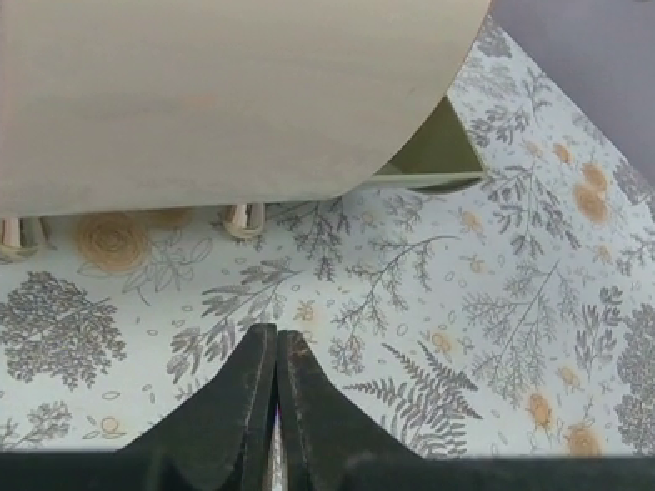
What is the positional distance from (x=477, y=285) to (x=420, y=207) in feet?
0.225

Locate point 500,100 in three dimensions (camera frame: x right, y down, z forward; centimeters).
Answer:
(15.7, -13.2, 61.1)

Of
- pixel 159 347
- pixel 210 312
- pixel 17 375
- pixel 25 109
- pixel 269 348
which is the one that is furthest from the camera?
pixel 210 312

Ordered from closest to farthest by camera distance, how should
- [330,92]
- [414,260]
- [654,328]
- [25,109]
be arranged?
[25,109] → [330,92] → [414,260] → [654,328]

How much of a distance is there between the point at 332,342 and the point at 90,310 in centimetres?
13.8

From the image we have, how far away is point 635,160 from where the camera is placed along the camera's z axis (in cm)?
69.4

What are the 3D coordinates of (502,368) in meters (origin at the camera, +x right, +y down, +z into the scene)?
(0.114, 0.081, 0.436)

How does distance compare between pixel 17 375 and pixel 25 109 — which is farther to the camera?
pixel 17 375

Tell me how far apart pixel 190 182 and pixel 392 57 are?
90mm

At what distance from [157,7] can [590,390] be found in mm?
405

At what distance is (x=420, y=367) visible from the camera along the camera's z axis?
15.86 inches

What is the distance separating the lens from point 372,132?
267 millimetres

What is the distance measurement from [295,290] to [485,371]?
139 mm

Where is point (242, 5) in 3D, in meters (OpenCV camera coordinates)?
(-0.025, -0.070, 0.190)

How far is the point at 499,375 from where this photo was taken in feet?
1.414

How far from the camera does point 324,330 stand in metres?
0.381

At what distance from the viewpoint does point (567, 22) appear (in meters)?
0.680

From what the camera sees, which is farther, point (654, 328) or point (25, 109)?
point (654, 328)

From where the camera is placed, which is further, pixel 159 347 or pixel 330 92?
pixel 159 347

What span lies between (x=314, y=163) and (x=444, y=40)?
0.237 feet

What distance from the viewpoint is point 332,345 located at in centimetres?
37.9

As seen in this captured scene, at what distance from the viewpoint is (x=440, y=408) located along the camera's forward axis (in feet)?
1.290

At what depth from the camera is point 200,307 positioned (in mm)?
349
